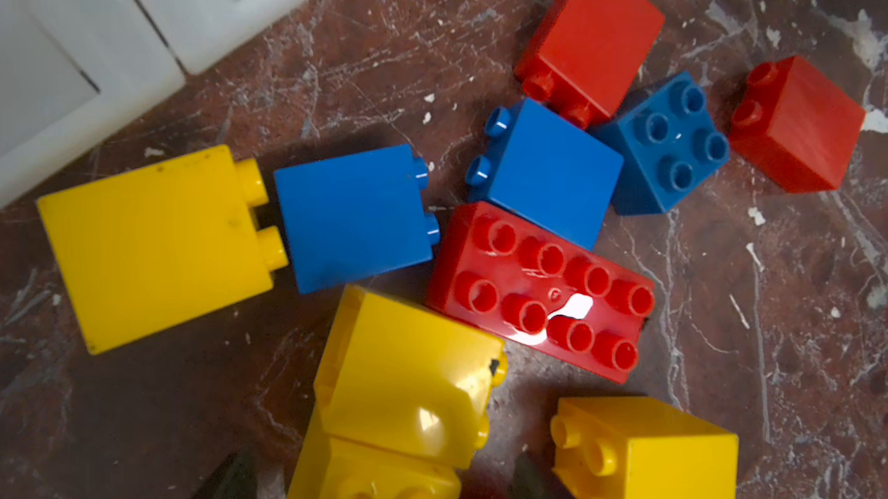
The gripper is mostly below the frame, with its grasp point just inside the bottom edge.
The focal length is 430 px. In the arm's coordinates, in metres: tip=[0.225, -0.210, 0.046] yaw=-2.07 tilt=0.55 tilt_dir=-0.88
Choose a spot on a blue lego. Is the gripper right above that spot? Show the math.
Blue lego: at (358, 226)
Where the gripper would land: (379, 477)
Gap right in the picture ≈ -0.001 m
Gap up in the picture ≈ 0.053 m
Picture right, in the arm's axes = (cos(yaw), sin(yaw)) = (cos(-2.07), sin(-2.07)) = (-0.479, -0.878)
Picture up, in the arm's axes = (-sin(yaw), cos(yaw)) = (0.878, -0.479)
Move = gap right × picture right + gap up × picture up = -0.001 × (-0.479, -0.878) + 0.053 × (0.878, -0.479) = (0.047, -0.025) m
Goal = tip + move = (0.225, -0.210) + (0.047, -0.025) = (0.272, -0.235) m
Distance to move = √(0.047² + (-0.025)²) = 0.053 m
Lined up (within 0.02 m)? 0.053 ≥ 0.02, so no
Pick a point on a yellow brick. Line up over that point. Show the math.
Yellow brick: at (409, 370)
Where the gripper would land: (379, 477)
Gap right in the picture ≈ 0.009 m
Gap up in the picture ≈ 0.020 m
Picture right, in the arm's axes = (cos(yaw), sin(yaw)) = (cos(-2.07), sin(-2.07)) = (-0.479, -0.878)
Picture up, in the arm's axes = (-sin(yaw), cos(yaw)) = (0.878, -0.479)
Move = gap right × picture right + gap up × picture up = 0.009 × (-0.479, -0.878) + 0.020 × (0.878, -0.479) = (0.013, -0.017) m
Goal = tip + move = (0.225, -0.210) + (0.013, -0.017) = (0.238, -0.227) m
Distance to move = √(0.013² + (-0.017)²) = 0.021 m
Lined up already (within 0.02 m)? 0.021 ≥ 0.02, so no
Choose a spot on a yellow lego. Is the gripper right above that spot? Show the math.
Yellow lego: at (162, 250)
Where the gripper would land: (379, 477)
Gap right in the picture ≈ -0.046 m
Gap up in the picture ≈ 0.048 m
Picture right, in the arm's axes = (cos(yaw), sin(yaw)) = (cos(-2.07), sin(-2.07)) = (-0.479, -0.878)
Picture up, in the arm's axes = (-sin(yaw), cos(yaw)) = (0.878, -0.479)
Move = gap right × picture right + gap up × picture up = -0.046 × (-0.479, -0.878) + 0.048 × (0.878, -0.479) = (0.064, 0.017) m
Goal = tip + move = (0.225, -0.210) + (0.064, 0.017) = (0.289, -0.193) m
Distance to move = √(0.064² + 0.017²) = 0.066 m
Lined up (within 0.02 m)? 0.066 ≥ 0.02, so no
